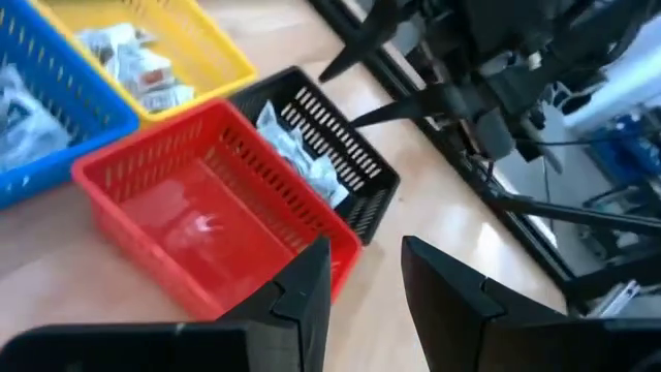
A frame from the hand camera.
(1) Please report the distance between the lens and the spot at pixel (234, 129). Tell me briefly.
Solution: It's roughly 242 mm from the lens.
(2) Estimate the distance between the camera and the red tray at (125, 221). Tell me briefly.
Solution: The red tray at (125, 221) sits about 157 mm away.
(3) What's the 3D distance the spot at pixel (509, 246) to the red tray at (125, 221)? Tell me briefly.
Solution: They're about 575 mm apart.
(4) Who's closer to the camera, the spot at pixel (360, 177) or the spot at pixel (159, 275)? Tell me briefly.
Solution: Pretty sure it's the spot at pixel (159, 275).
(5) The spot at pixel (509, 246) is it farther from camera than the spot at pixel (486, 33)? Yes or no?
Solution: yes
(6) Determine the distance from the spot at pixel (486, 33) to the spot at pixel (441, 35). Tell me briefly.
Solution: Around 40 mm.
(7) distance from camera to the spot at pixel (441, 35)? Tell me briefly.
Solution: About 225 mm from the camera.
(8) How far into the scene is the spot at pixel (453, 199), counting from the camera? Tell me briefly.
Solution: Around 518 mm.
